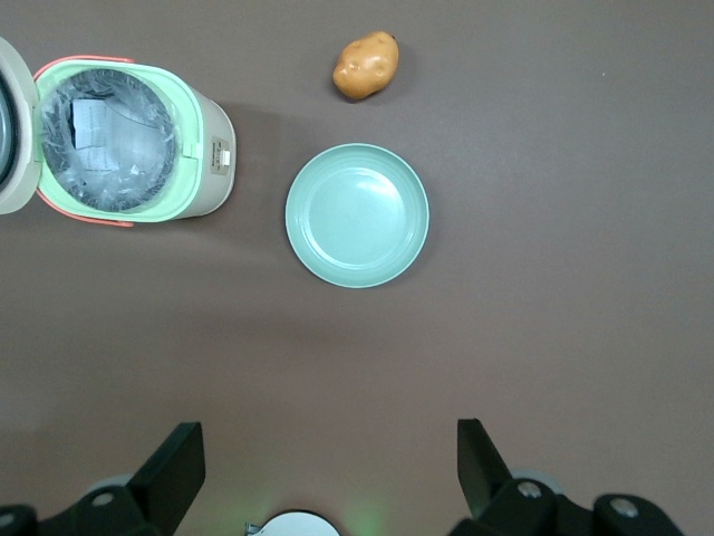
Prompt: Set the gripper width for the round mint-green plate: how wide is it in metres? Just the number.
Response: 0.201

Prompt: Set the gripper width for the smooth orange potato: how wide is it in metres? Just the number.
Response: 0.090

Prompt: Which of the rice cooker and the smooth orange potato is the camera farther from?
Response: smooth orange potato

